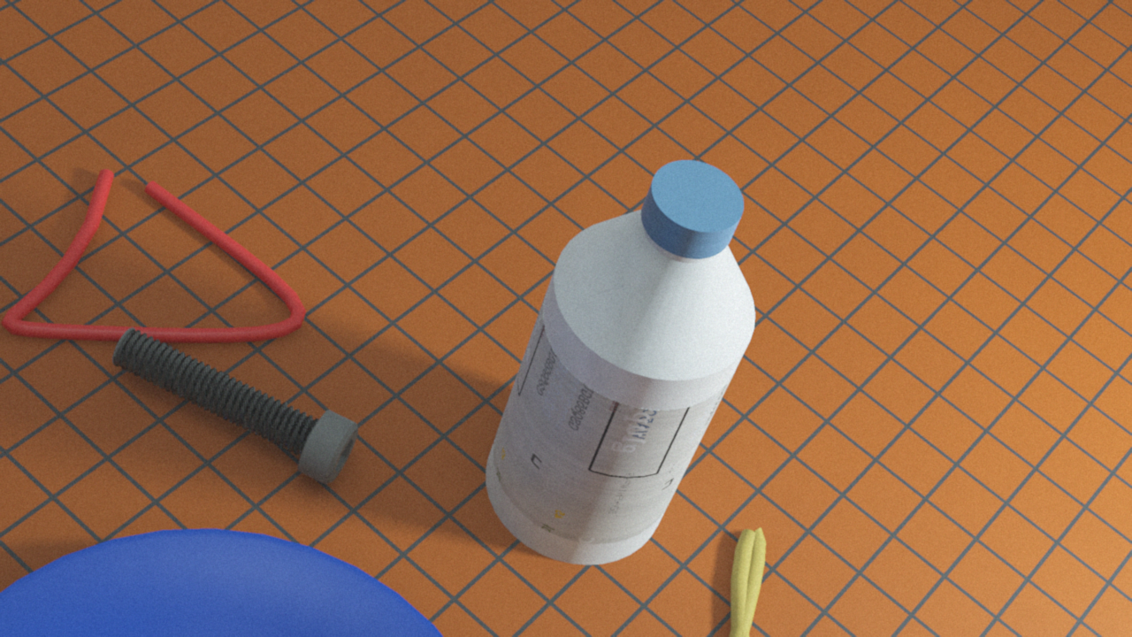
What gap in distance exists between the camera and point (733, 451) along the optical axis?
0.739 metres

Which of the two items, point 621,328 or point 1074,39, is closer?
point 621,328

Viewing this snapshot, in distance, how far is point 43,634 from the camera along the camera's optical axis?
609mm

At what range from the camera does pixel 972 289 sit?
0.826 meters

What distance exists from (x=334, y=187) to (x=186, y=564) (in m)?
0.201

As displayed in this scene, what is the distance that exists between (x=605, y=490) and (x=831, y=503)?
123 mm

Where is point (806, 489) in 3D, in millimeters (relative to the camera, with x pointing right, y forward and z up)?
(94, 736, -67)

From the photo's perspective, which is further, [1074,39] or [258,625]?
[1074,39]

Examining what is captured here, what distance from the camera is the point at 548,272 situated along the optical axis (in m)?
0.775

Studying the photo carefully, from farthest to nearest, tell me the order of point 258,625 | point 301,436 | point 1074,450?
point 1074,450 → point 301,436 → point 258,625

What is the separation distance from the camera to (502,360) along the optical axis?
74.1 cm

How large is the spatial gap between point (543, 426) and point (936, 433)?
0.668 feet

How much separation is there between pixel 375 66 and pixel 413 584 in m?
0.261

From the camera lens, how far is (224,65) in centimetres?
80.6

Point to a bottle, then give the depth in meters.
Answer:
[623,371], 0.602 meters

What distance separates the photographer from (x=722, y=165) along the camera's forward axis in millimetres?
838

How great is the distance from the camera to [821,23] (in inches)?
36.05

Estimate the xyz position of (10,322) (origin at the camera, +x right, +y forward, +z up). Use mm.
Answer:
(-205, 692, -1)
